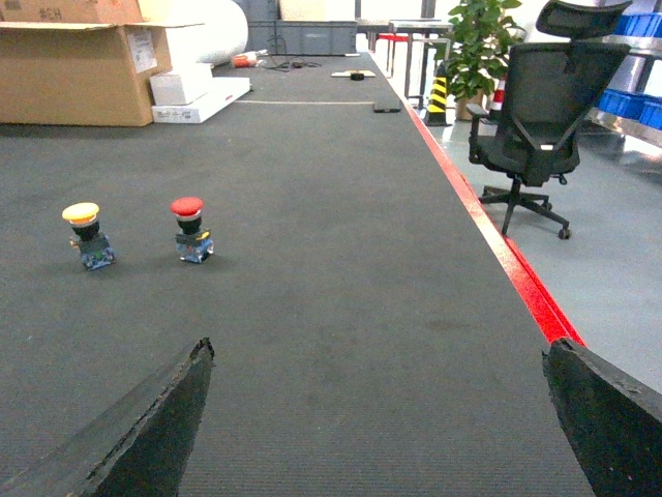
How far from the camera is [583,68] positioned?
1.817 m

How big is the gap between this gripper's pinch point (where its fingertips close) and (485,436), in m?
0.284

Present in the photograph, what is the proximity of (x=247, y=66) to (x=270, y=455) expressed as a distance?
2353 mm

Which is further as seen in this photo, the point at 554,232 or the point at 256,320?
the point at 554,232

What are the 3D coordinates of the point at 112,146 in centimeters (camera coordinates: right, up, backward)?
(-54.4, 26.8, -99.7)

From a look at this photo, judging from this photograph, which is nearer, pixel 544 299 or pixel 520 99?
pixel 544 299

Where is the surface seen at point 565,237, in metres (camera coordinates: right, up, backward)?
(1.259, 0.110, -2.290)

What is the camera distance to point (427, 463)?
0.315 m

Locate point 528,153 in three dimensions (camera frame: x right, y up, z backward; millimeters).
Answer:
(956, 522, -2080)

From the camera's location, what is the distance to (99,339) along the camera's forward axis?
421 mm

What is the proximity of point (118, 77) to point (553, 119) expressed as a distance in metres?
1.893

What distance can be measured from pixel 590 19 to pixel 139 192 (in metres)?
1.869

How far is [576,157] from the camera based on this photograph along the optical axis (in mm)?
2132

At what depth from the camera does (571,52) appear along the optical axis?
174.5cm

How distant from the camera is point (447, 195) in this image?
0.769m

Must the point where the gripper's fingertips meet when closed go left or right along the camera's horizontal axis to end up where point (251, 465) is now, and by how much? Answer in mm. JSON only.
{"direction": "left", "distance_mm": 74}

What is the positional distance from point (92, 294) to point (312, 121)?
880 mm

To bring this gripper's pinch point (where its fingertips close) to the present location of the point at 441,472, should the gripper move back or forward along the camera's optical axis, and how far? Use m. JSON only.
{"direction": "forward", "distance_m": 0.208}

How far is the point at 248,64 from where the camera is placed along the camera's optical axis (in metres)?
2.274

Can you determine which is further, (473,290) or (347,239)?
(347,239)

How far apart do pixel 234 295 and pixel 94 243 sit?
0.193 m

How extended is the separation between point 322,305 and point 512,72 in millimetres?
1824

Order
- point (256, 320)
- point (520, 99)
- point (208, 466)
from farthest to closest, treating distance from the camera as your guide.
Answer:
point (520, 99) > point (256, 320) > point (208, 466)

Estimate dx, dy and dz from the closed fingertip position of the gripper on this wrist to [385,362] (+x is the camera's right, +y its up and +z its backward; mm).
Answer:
(36, -78, -297)

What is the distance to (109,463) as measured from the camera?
6.2 centimetres

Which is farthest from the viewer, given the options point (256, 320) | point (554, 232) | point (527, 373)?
point (554, 232)

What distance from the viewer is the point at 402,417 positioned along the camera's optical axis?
1.138 feet
